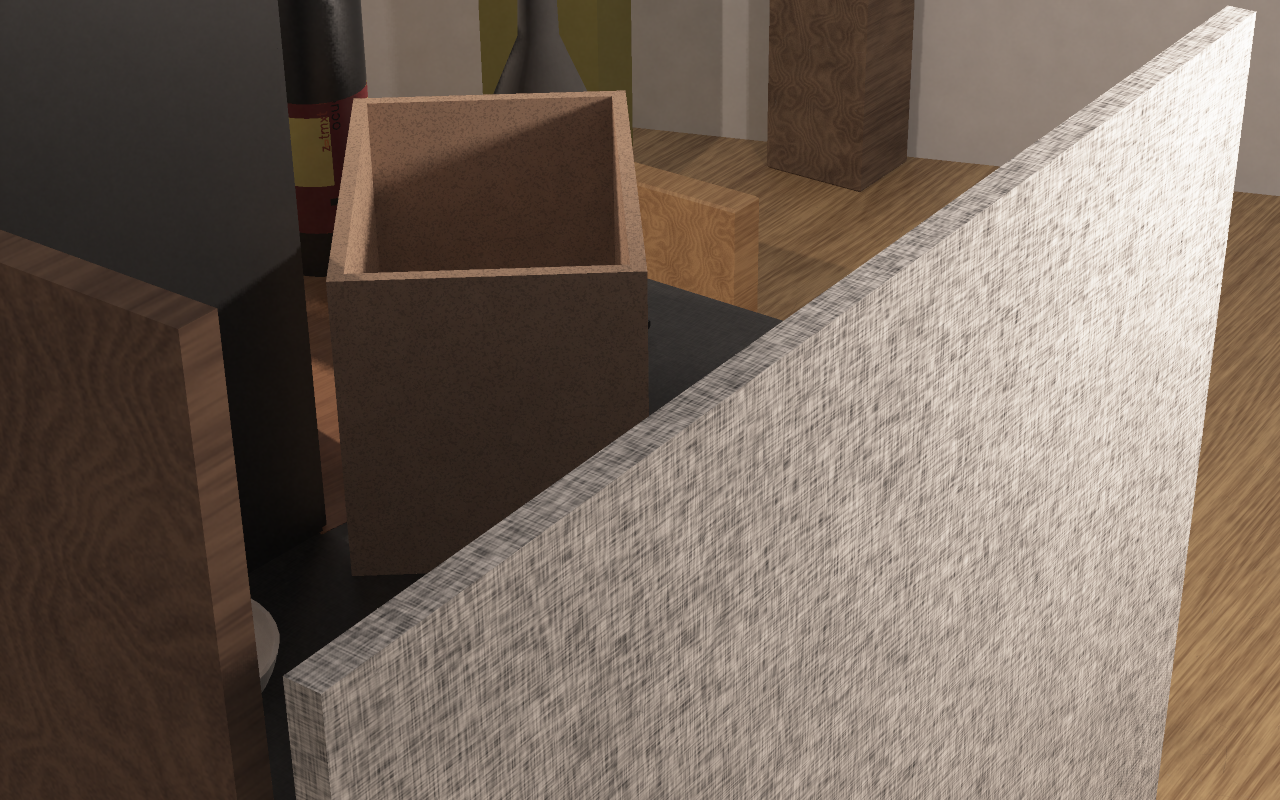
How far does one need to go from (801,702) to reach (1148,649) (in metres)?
0.559

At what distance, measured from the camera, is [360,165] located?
5.247 feet

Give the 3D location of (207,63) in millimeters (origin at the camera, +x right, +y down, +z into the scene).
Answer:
(-258, -201, 1371)

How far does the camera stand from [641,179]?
3299 mm

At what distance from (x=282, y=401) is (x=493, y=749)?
0.569m

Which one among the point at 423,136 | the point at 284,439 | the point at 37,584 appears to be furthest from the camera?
the point at 423,136

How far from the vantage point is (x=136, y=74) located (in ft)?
4.369

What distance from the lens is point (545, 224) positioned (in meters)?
1.734

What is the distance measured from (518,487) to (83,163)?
1.183ft

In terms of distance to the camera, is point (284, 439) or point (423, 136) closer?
point (284, 439)

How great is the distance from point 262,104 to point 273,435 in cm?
22.9

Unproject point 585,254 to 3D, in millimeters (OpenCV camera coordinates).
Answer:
(-41, -111, 1748)

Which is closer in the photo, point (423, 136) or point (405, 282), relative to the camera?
point (405, 282)

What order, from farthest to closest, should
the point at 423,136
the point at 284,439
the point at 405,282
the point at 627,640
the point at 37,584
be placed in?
1. the point at 423,136
2. the point at 284,439
3. the point at 405,282
4. the point at 627,640
5. the point at 37,584

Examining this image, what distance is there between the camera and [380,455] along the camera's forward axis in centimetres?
149.1

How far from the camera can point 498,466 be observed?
1.499m

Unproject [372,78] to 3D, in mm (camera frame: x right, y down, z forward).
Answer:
(-497, -597, 4265)

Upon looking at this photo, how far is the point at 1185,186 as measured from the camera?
1497mm

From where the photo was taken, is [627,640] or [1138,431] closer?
[627,640]

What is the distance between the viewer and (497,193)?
1.720 meters

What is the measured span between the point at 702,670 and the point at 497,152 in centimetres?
66.8

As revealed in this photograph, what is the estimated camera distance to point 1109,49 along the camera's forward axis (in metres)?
3.832

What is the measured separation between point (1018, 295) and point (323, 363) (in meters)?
0.663
